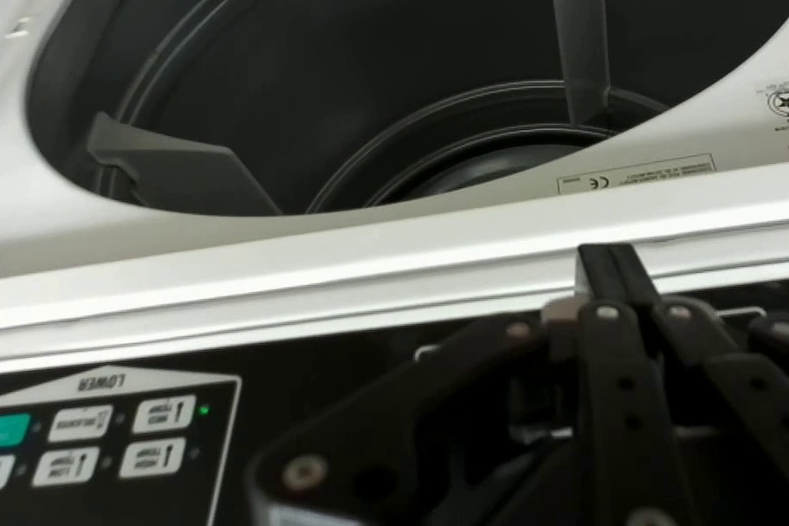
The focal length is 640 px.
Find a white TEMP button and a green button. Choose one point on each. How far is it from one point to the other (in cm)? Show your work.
White TEMP button: at (165, 414), depth ≈ 23.3 cm
Green button: at (0, 431), depth ≈ 24.3 cm
Offset across the image ≈ 6.9 cm
Depth offset = 24.3 - 23.3 = 1.0 cm
Straight-line distance = √(offset across the image² + depth offset²) = √(6.9² + 1.0²) = 7.0 cm
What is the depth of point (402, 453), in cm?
9.0
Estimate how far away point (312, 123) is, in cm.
90.2
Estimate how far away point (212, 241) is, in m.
0.304
